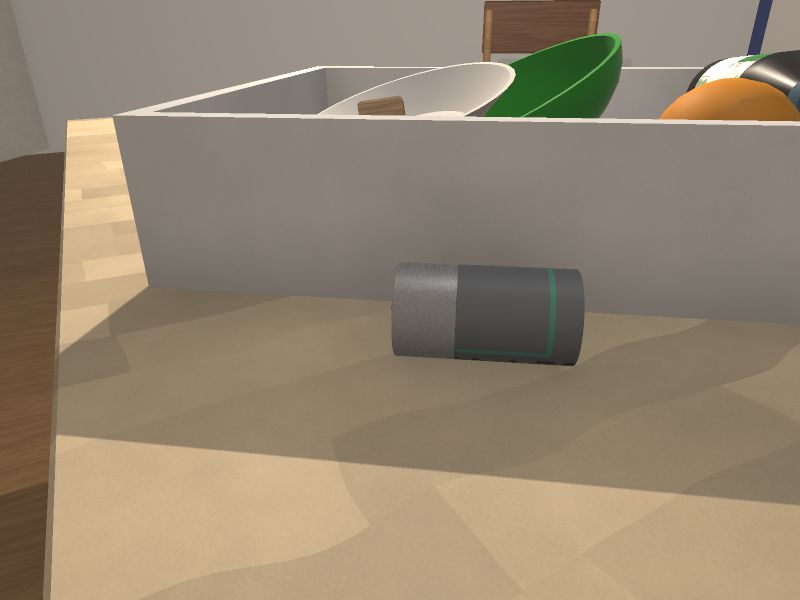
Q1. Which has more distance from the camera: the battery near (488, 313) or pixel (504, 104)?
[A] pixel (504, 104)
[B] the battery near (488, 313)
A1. A

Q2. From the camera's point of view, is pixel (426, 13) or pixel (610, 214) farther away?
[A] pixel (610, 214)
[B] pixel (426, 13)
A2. B

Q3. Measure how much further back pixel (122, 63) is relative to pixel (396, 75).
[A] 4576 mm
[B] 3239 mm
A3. B

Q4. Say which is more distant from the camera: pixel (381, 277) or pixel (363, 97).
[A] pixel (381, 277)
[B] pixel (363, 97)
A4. B

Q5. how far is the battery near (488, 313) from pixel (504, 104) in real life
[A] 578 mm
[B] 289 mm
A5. B

